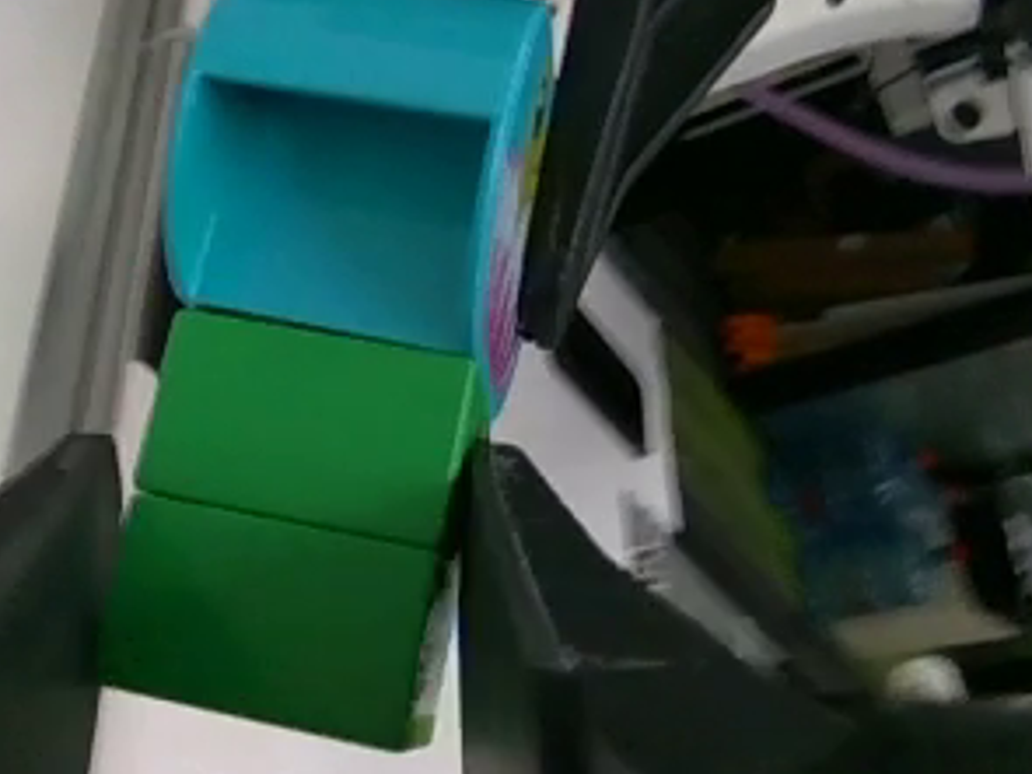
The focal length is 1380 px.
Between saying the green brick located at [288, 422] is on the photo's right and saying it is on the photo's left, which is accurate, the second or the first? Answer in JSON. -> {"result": "the second"}
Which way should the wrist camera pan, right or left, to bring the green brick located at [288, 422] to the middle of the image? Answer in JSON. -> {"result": "left"}
